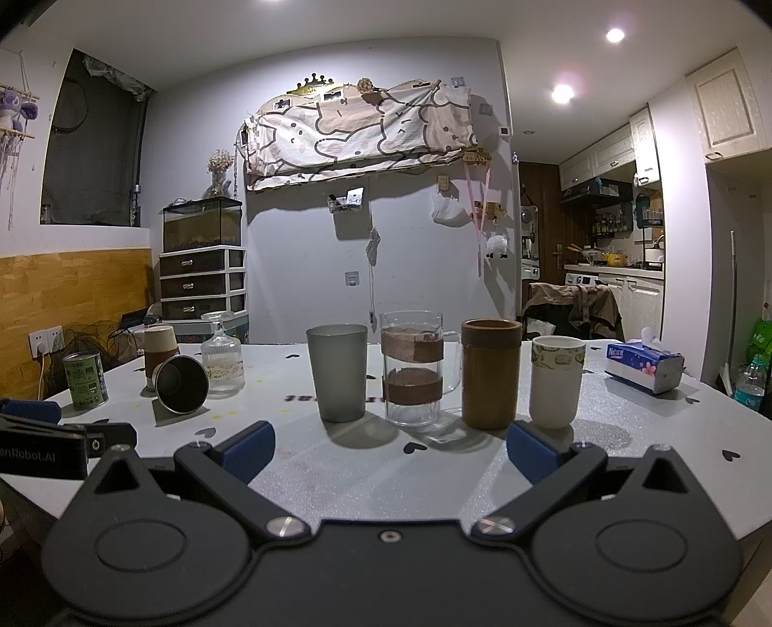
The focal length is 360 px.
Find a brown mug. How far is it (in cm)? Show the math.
Position in the image: (491, 342)
Edge pixels: (462, 374), (518, 374)
Size in the image = 518 - 462 = 56 px
Real size ~ 6.4 cm
Distance = focal length * real size / size in the image = 360 * 6.4 / 56 = 41.1 cm
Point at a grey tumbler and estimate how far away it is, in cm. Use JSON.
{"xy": [336, 347], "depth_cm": 40.5}
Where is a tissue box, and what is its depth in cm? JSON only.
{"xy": [655, 371], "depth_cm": 41.7}
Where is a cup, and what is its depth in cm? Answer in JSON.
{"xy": [556, 356], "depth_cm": 35.2}
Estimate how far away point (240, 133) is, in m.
1.286
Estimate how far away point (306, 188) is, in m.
1.332
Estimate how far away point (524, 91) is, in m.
1.640
